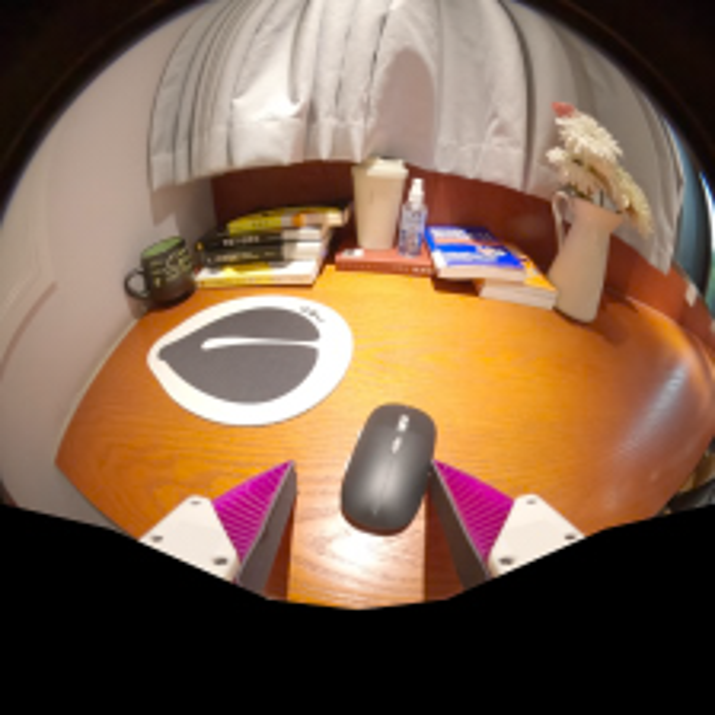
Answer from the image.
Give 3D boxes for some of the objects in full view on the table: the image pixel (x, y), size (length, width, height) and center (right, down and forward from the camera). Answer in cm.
- black computer mouse: [387, 470]; [8.3, 5.4, 4.7]; [2.1, 8.1, 18.2] cm

